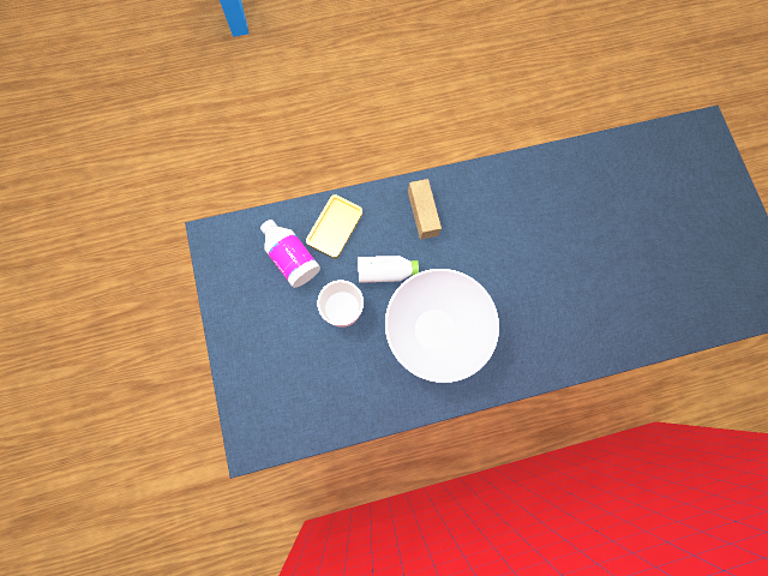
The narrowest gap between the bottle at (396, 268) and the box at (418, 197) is 53 mm.
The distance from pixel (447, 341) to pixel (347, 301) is 211 mm.
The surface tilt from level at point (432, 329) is 0°.
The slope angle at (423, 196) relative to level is 0°.
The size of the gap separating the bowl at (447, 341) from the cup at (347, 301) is 47 mm.
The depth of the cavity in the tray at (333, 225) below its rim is 10 mm.
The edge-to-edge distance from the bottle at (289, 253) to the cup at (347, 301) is 45 mm.
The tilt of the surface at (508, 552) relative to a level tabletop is 90°.
